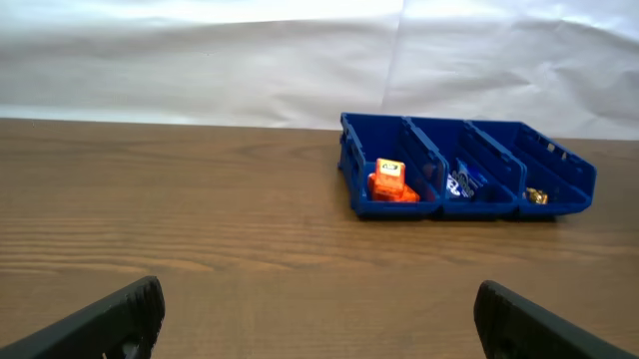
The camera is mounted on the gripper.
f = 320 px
white backdrop pixel = column 299, row 60
closer one (the spot at column 440, row 280, the spot at column 582, row 228) = the spot at column 440, row 280
depth reading for the spot at column 528, row 197 = 452 millimeters
